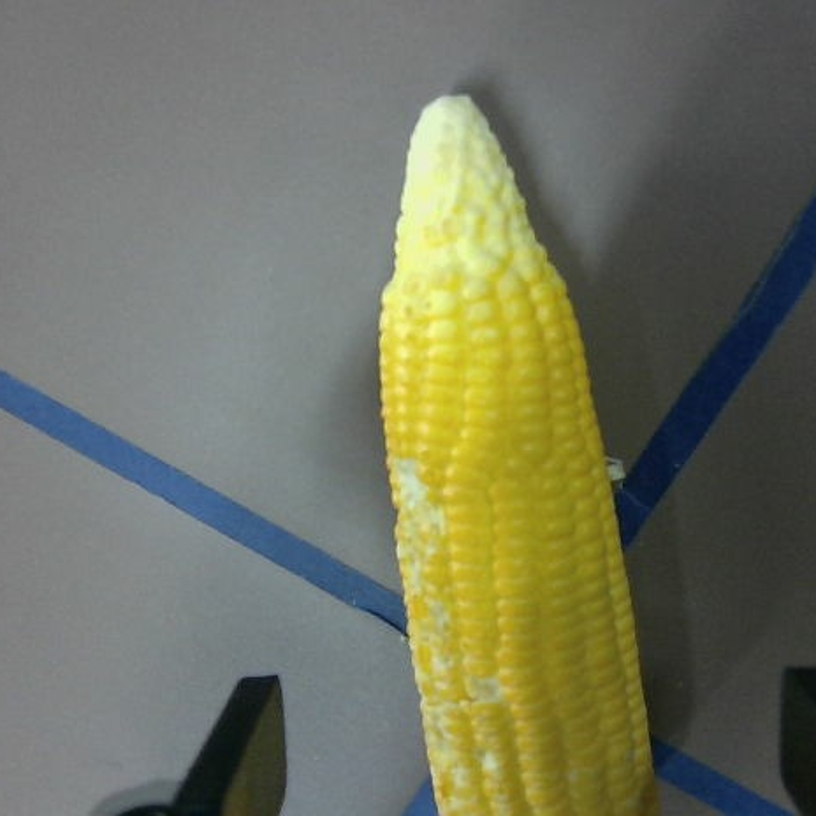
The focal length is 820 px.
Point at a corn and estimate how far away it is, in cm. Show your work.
Pixel: (505, 530)
Edge pixels: (390, 477), (601, 448)
Span in the image = √((601 - 390)² + (477 - 448)²) = 213 px
True span ≈ 4.5 cm
Distance from the camera = focal length × true span / span in the image = 820 × 4.5 / 213 = 17.3 cm
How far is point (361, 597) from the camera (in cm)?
22.7
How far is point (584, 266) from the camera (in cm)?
19.4
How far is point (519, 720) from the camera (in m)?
0.17
